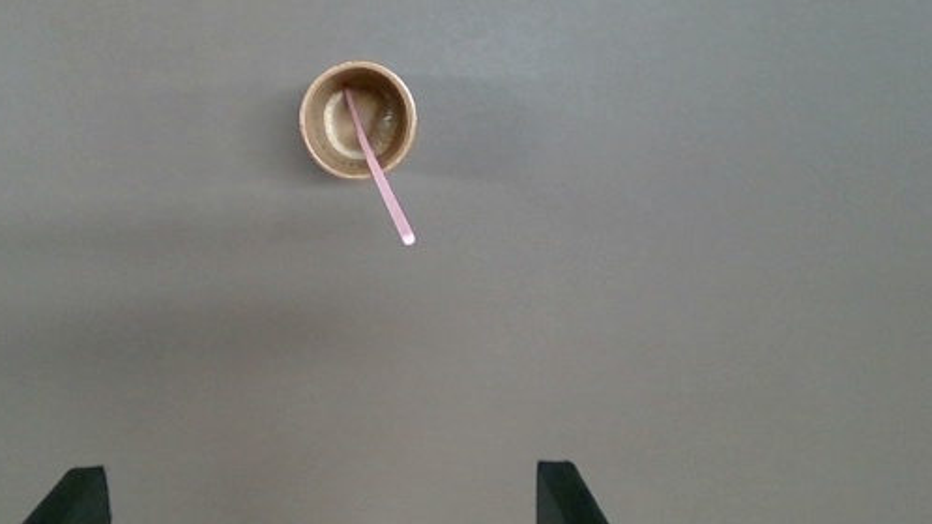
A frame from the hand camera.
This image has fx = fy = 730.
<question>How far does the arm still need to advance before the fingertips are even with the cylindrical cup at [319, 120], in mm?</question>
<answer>405 mm.</answer>
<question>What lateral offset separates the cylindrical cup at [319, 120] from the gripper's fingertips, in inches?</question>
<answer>1.0 in left.</answer>
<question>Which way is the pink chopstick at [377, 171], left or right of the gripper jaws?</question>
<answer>Right.</answer>
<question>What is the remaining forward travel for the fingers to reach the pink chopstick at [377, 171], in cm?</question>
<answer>34.9 cm.</answer>
